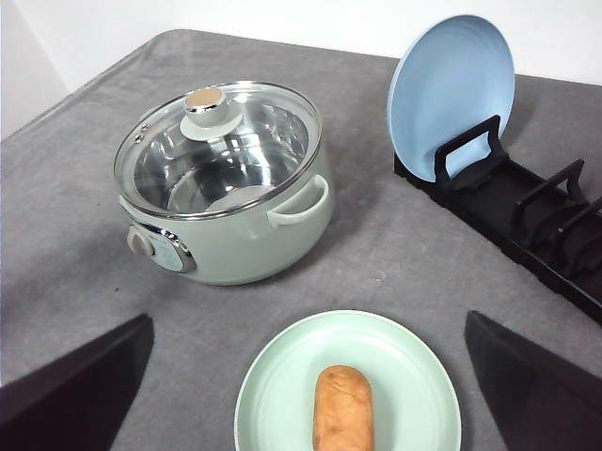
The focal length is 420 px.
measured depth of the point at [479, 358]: 106 millimeters.
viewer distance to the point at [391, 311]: 465 millimeters.
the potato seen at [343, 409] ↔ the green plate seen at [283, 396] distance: 81 millimeters.
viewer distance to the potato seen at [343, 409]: 353 millimeters.
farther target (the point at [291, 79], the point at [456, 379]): The point at [291, 79].
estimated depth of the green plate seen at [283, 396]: 412 millimeters.
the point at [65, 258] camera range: 585 millimeters.
